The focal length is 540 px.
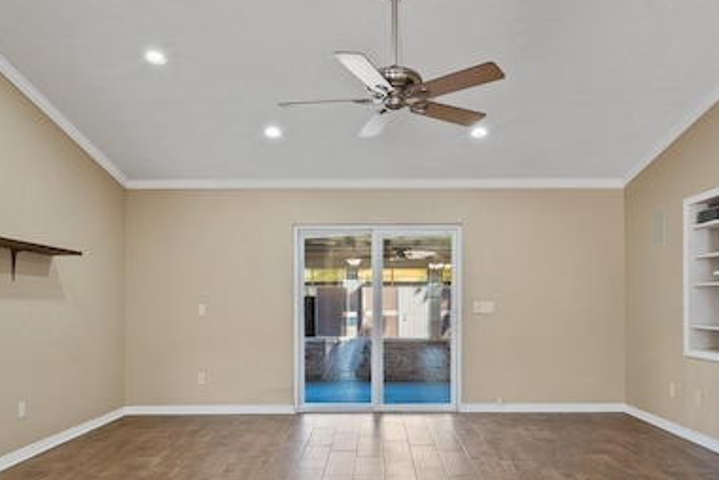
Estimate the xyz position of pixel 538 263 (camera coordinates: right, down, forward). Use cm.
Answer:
(198, 28, 587)

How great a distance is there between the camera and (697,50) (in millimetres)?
3826

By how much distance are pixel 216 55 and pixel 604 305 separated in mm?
4575

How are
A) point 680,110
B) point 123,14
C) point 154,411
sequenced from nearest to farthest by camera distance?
point 123,14 < point 680,110 < point 154,411

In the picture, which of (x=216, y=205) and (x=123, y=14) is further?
(x=216, y=205)

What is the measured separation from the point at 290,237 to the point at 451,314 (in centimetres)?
197

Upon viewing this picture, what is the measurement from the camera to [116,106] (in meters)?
4.71

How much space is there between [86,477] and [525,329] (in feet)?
14.3

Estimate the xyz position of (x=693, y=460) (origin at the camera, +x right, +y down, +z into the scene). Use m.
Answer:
(2.53, 1.67, 3.80)

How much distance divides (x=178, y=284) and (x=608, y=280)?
4.74 m

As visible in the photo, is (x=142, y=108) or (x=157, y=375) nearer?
(x=142, y=108)

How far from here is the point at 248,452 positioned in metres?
4.23

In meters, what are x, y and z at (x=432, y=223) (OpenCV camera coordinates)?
(0.81, -0.15, 5.98)

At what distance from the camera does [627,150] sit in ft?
17.4

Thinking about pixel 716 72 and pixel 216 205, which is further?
pixel 216 205

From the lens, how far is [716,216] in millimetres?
4489

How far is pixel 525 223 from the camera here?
594 cm

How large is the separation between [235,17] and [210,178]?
2589 mm

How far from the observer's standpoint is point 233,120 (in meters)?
4.88

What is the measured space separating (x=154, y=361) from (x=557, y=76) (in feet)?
15.9

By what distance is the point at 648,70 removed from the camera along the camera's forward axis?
4.06 m

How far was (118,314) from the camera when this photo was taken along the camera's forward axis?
5.76 meters

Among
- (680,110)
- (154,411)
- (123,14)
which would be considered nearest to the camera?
(123,14)
